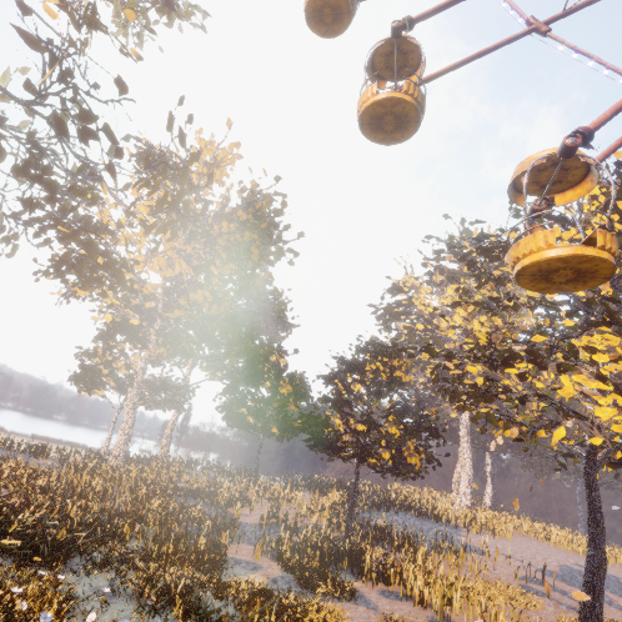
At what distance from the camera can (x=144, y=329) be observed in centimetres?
3429

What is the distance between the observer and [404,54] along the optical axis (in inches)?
437

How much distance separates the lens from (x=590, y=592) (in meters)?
16.4

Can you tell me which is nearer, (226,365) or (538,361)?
(538,361)

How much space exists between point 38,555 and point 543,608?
72.4ft

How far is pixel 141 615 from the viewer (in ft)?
36.1

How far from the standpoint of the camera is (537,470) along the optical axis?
211 feet

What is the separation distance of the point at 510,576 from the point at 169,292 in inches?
1201

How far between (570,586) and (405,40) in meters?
29.7

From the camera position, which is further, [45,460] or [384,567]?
[45,460]

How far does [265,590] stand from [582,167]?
15903 mm

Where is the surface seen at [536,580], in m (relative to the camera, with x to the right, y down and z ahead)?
(12.59, 15.15, 24.89)

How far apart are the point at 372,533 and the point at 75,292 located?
26200 mm

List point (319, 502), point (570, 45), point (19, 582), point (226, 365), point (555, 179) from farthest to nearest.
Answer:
1. point (226, 365)
2. point (319, 502)
3. point (570, 45)
4. point (19, 582)
5. point (555, 179)

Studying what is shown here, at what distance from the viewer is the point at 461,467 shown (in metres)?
57.1

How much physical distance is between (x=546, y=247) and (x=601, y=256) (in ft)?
2.70

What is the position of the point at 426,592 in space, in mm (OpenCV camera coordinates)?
(4666, 11623, 17848)

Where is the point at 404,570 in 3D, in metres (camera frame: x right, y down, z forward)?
(4.24, 12.12, 20.07)

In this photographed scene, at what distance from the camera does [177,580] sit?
41.6ft

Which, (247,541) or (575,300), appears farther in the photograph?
(575,300)

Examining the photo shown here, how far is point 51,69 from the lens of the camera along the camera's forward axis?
1226 cm

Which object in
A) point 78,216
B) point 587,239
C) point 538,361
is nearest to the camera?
point 587,239

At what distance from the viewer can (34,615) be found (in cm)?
902
